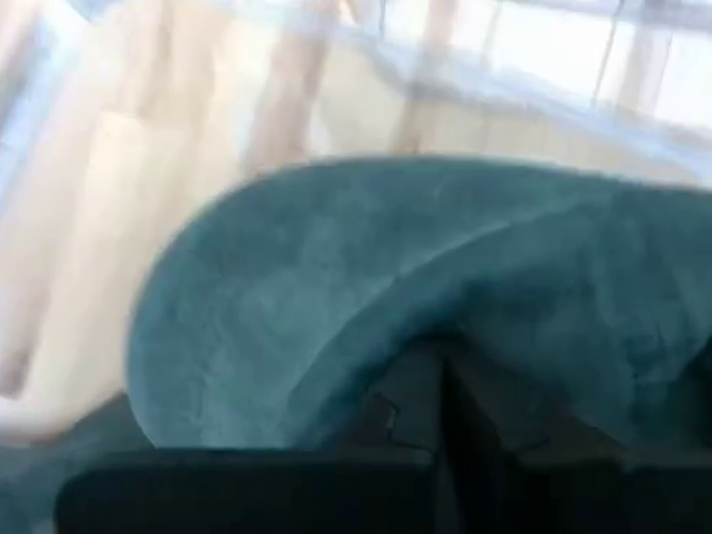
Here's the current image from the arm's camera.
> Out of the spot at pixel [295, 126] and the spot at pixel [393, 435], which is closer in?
spot at pixel [393, 435]
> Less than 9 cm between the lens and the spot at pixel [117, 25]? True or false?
False.
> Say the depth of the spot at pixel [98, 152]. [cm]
21.6
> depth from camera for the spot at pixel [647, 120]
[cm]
18.2
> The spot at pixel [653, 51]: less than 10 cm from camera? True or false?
False.
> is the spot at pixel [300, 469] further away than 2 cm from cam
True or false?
True.
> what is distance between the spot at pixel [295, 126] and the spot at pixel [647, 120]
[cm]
14.2
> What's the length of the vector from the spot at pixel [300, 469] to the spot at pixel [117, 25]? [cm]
24.3
